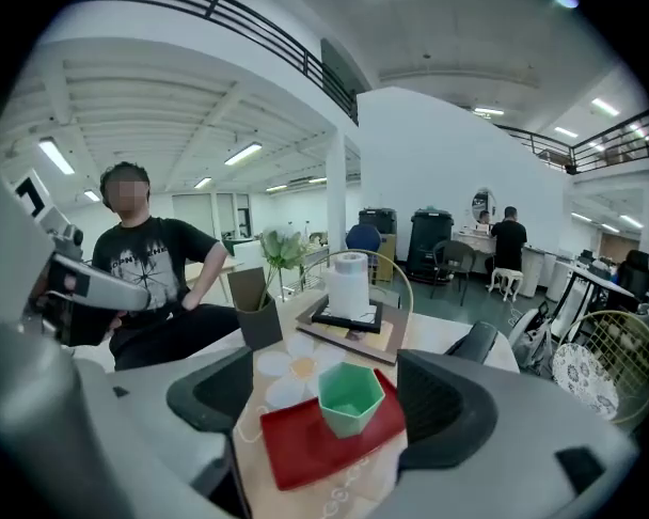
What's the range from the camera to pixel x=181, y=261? 0.56 m
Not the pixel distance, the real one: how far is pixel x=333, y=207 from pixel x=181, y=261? 2.19 m
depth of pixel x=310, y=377 0.24 m
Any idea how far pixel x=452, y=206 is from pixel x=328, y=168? 2.10 m
